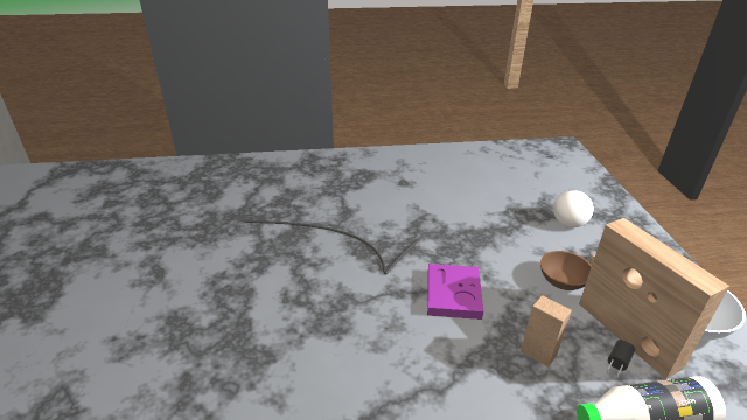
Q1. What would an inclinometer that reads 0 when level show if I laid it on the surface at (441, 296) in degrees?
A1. 0°

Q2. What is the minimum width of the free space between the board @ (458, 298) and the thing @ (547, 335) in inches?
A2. 3 inches

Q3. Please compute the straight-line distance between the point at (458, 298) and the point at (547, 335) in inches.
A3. 6 inches

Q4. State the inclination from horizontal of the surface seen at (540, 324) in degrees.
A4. 90°

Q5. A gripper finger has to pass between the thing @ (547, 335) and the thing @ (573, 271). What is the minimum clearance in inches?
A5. 4 inches

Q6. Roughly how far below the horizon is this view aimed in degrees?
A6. 35°

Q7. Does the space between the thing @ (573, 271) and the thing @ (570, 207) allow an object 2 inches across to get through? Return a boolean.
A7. true

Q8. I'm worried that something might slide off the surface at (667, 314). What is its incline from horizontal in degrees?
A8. 90°

